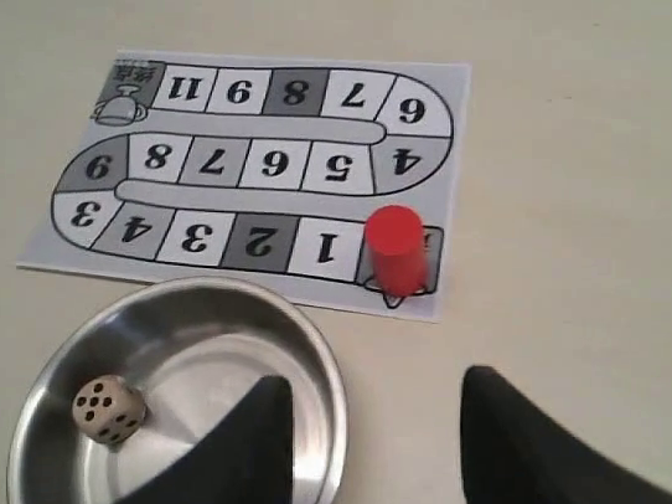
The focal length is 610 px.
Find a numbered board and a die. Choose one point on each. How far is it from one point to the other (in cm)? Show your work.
Numbered board: at (247, 168), depth ≈ 45.2 cm
Die: at (109, 410), depth ≈ 34.3 cm
Offset in the image plane ≈ 16.4 cm
Depth offset = 45.2 - 34.3 = 10.9 cm
Straight-line distance = √(offset in the image plane² + depth offset²) = √(16.4² + 10.9²) = 19.7 cm
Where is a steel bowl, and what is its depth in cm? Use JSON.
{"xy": [192, 342], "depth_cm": 38.7}
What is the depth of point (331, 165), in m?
0.443
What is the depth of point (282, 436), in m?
0.105
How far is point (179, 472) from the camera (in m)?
0.080
